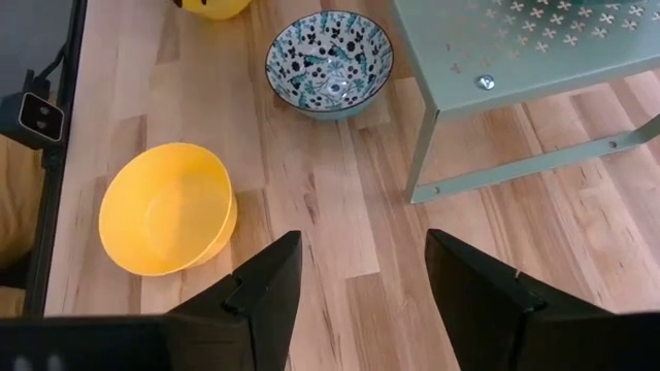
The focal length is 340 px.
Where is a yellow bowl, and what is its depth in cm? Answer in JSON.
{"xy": [168, 206], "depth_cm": 33.2}
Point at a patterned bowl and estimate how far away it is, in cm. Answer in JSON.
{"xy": [328, 60], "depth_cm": 36.0}
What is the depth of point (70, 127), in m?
0.386
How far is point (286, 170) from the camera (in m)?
0.338
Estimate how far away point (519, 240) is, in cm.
29.1
